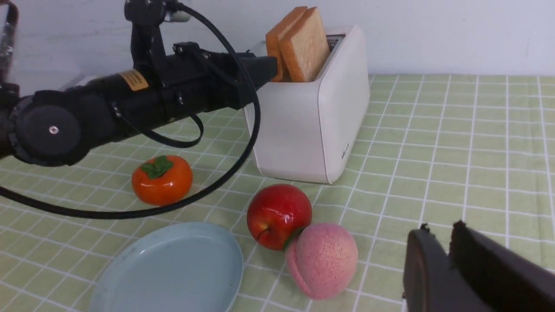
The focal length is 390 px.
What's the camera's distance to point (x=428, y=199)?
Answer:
around 52.4 centimeters
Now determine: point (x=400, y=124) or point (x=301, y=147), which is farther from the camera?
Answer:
point (x=400, y=124)
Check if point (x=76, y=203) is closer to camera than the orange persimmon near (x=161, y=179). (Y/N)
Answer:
N
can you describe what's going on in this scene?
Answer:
a black robot arm with an orange band reaches in from the left over a pale, lined tabletop. there's a white toaster-like box with brown slices sticking out of the top, a few round reddish and pink fruits, and an empty pale plate. a dark gripper pokes in at the bottom right.
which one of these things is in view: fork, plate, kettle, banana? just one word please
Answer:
plate
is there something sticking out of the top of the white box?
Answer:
yes, brown slices
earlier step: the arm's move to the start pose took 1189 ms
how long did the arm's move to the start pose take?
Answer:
it took 1189 ms.
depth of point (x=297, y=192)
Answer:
around 47.8 centimeters
